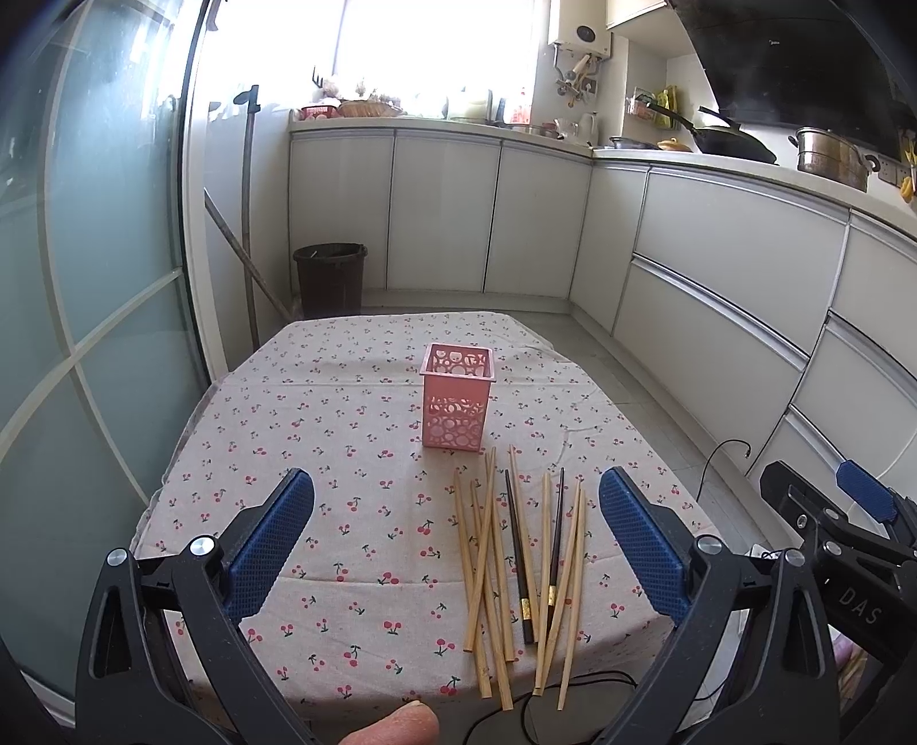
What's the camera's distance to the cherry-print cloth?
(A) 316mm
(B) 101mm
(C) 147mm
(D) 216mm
D

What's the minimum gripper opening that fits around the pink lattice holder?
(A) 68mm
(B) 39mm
A

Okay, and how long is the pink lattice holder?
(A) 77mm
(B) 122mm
B

